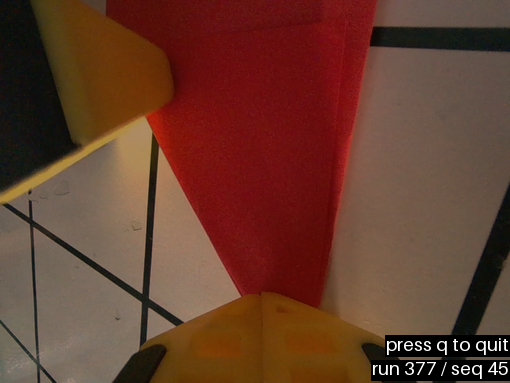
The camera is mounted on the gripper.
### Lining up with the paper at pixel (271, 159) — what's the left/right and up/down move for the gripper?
0.1 inches to the right and 1.7 inches up should do it.

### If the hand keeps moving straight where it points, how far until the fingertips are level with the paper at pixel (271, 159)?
About 0.4 inches along the axis.

